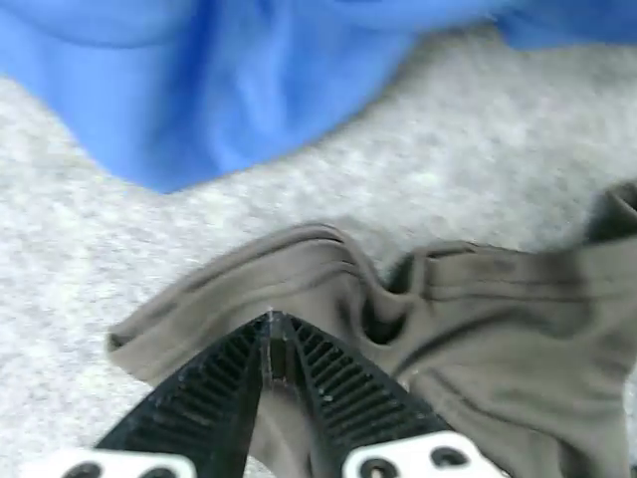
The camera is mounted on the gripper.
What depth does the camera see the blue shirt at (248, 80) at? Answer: 13.8 centimetres
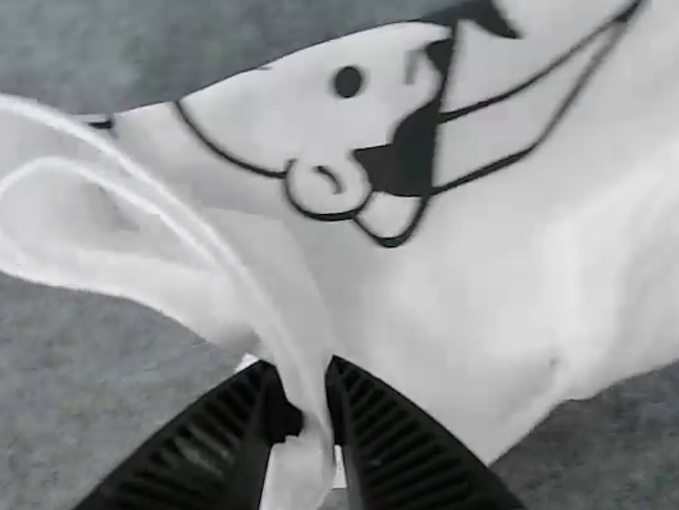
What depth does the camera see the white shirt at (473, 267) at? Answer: 18.3 centimetres
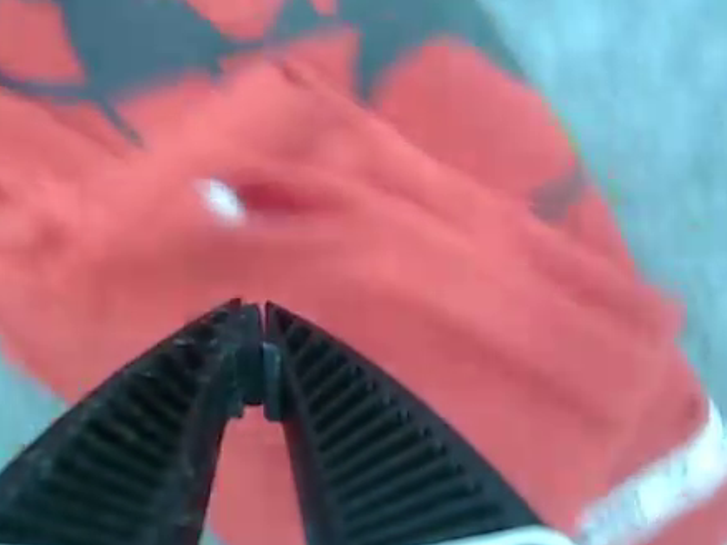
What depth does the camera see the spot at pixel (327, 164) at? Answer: 14.3 centimetres
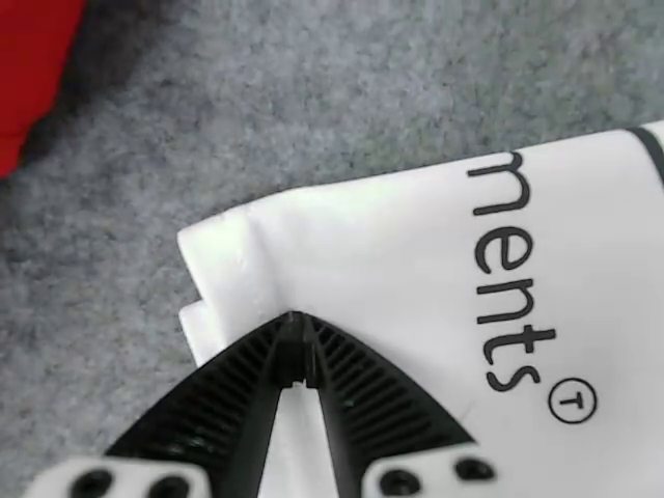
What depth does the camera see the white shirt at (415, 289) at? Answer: 11.7 centimetres
